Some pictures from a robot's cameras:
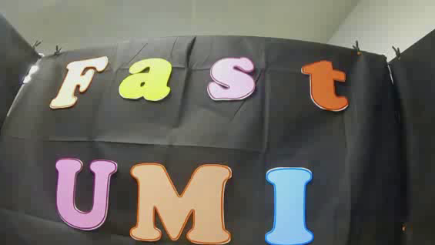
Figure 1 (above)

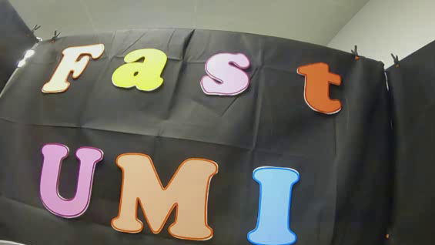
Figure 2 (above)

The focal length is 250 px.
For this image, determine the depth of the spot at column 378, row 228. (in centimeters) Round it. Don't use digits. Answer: Sixty-four centimetres.
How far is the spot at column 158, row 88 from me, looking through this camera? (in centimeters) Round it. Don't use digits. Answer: Eighty-eight centimetres.
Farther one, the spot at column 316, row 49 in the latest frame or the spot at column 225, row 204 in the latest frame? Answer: The spot at column 316, row 49 in the latest frame.
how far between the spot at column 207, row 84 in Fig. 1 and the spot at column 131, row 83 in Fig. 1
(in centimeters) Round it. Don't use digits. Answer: Thirty centimetres.
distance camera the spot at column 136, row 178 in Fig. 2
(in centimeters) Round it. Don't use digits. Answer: Seventy-two centimetres.
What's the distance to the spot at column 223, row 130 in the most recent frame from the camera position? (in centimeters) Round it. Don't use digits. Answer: Seventy-nine centimetres.
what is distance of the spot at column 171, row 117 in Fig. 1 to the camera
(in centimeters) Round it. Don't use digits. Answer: Eighty-five centimetres.
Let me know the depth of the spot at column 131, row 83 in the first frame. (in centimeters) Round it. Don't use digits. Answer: Ninety-six centimetres.
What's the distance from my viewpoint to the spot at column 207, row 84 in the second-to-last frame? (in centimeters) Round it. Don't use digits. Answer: Ninety-two centimetres.
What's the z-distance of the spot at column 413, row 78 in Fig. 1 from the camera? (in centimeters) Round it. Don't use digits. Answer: Seventy-eight centimetres.
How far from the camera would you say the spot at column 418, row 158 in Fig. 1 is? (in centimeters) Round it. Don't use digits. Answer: Sixty-six centimetres.
